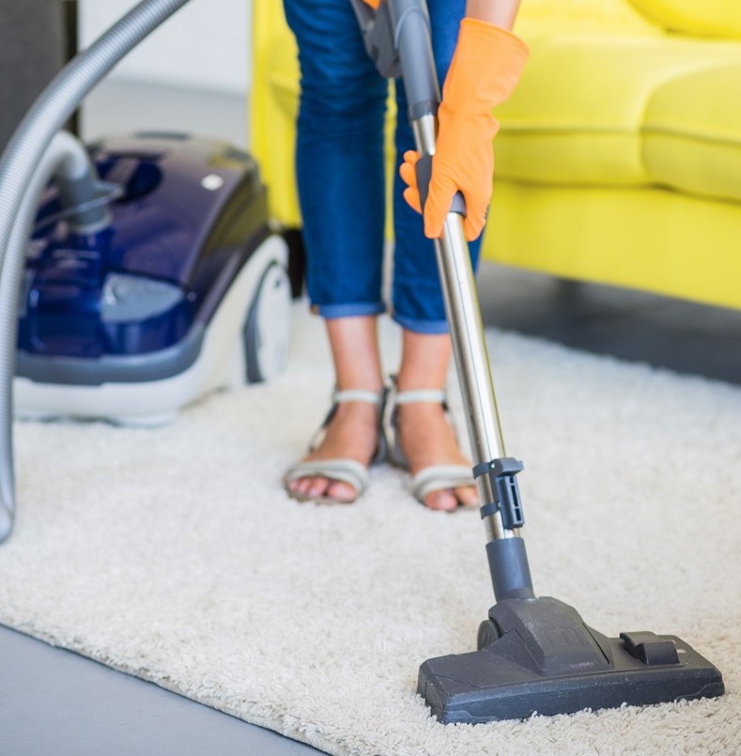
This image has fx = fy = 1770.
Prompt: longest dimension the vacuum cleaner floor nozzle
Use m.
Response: 0.29 m

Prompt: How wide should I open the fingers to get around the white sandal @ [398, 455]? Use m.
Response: 0.09 m

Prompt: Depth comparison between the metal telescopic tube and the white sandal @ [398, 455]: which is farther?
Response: the white sandal

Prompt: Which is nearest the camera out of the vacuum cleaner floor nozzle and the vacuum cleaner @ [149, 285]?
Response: the vacuum cleaner floor nozzle

